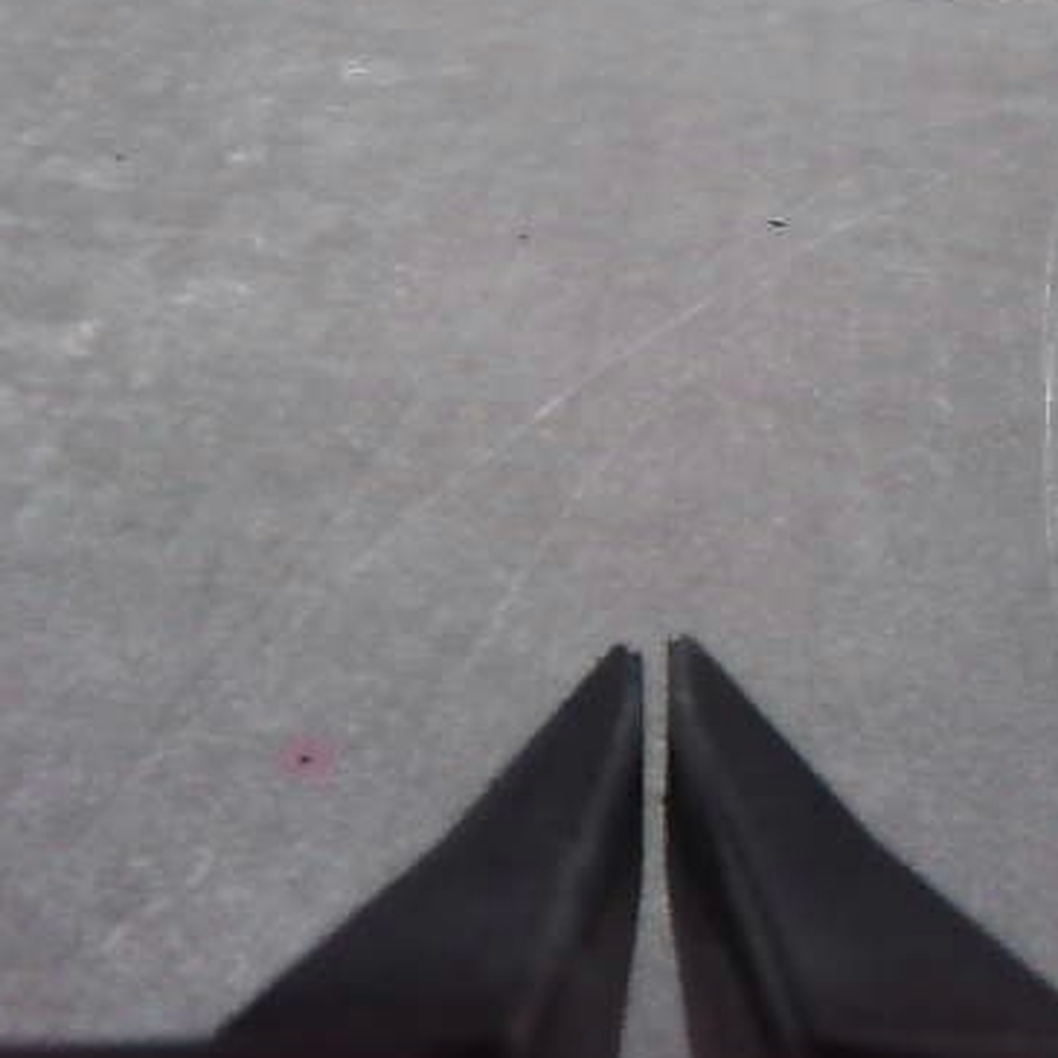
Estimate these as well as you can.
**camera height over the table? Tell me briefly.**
It's 20.6 centimeters up.

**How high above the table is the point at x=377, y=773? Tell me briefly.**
It's 0.0 centimeters up.

